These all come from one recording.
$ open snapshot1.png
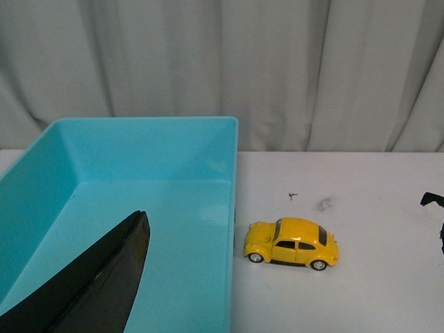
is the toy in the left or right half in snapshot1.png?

right

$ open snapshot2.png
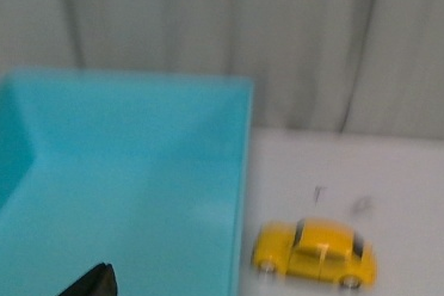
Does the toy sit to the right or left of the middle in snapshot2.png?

right

